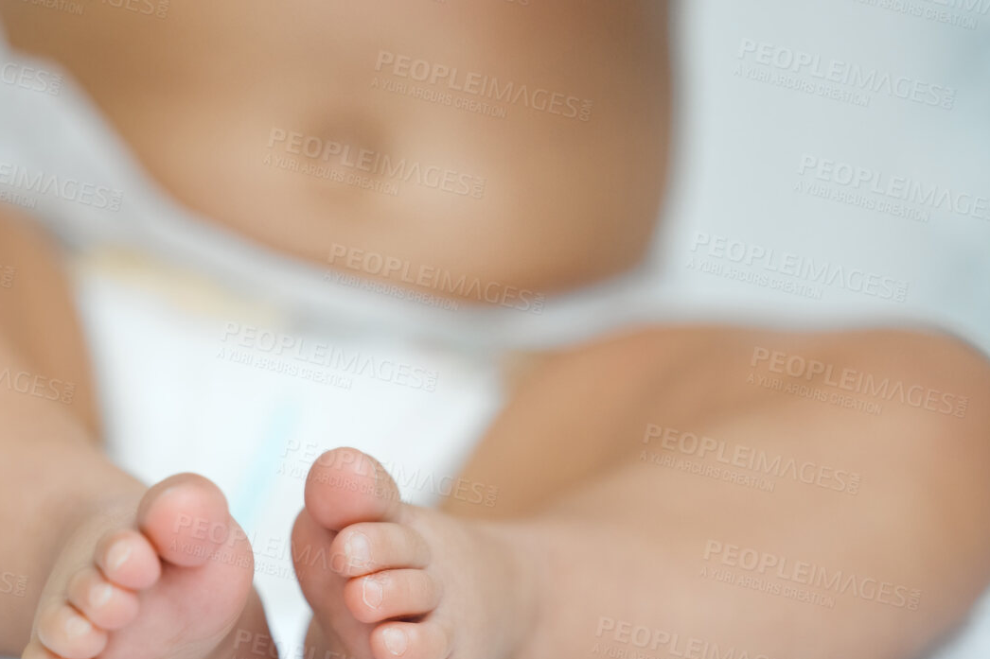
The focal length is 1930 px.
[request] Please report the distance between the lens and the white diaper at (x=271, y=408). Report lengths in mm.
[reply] 455 mm
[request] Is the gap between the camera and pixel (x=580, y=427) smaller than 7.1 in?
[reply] no
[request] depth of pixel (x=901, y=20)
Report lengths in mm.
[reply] 617 mm
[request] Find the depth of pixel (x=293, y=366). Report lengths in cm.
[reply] 46.4 cm
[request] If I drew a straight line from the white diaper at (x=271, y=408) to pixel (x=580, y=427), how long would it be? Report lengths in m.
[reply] 0.073 m
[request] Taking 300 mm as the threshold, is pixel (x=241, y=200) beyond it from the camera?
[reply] yes
